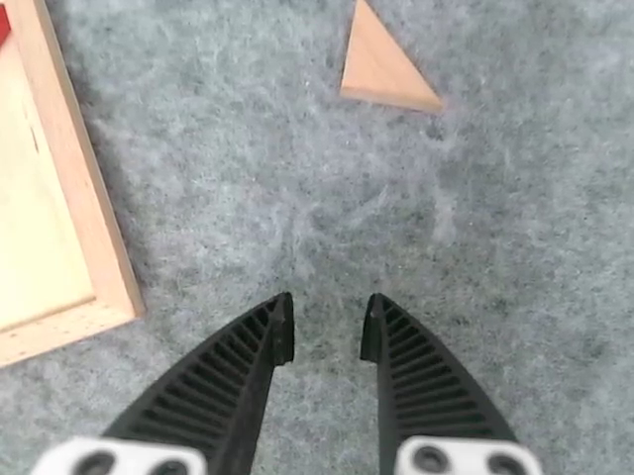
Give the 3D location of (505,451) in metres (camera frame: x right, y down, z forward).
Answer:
(0.032, 0.036, 0.074)

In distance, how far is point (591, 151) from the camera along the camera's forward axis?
158mm

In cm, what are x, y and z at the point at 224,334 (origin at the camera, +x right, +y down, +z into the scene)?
(-2.1, 2.4, 10.7)

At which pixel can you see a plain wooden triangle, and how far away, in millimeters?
[382, 65], 152 millimeters

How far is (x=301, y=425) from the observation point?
0.481 ft

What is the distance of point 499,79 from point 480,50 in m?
0.012

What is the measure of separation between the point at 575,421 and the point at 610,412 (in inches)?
0.51

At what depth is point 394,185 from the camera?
155 mm

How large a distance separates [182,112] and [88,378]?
0.094 meters

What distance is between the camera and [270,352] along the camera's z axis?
0.114 meters

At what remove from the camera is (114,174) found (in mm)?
153

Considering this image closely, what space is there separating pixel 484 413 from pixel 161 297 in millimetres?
106

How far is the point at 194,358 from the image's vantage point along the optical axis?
9.7 cm

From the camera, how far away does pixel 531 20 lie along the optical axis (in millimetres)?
162

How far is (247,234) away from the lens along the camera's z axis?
0.500 feet
